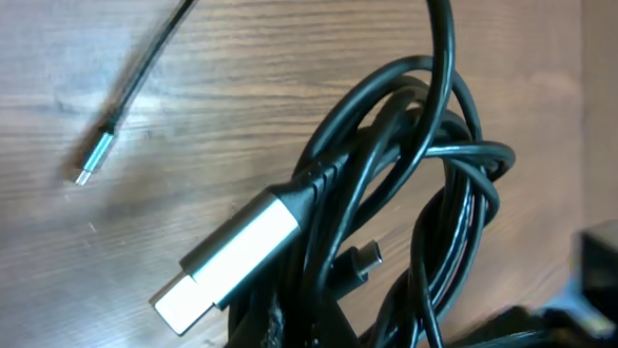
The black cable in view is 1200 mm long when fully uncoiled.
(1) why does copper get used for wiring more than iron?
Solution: Copper has much lower electrical resistance than iron, so less energy is lost as heat.
(2) Can you see whether the large silver plug at (x=226, y=263) or the spot at pixel (x=325, y=79) is farther from the camera?
Solution: The spot at pixel (x=325, y=79).
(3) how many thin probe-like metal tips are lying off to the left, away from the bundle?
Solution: There is one.
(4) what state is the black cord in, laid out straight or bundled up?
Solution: Most of it is looped and twisted into a bundle.
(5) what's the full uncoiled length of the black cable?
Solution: 1200 mm
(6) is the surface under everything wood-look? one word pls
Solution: Yes
